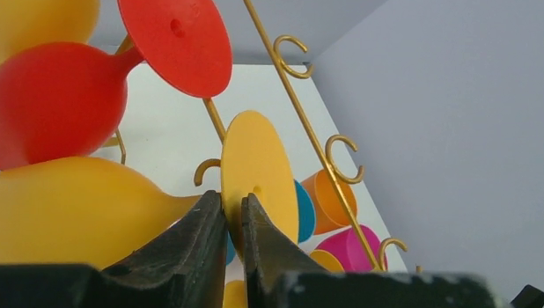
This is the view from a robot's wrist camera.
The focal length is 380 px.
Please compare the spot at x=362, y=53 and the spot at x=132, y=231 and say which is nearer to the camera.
The spot at x=132, y=231.
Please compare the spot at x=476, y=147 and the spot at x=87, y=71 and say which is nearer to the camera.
The spot at x=87, y=71.
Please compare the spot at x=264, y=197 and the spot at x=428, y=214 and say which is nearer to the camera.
The spot at x=264, y=197.
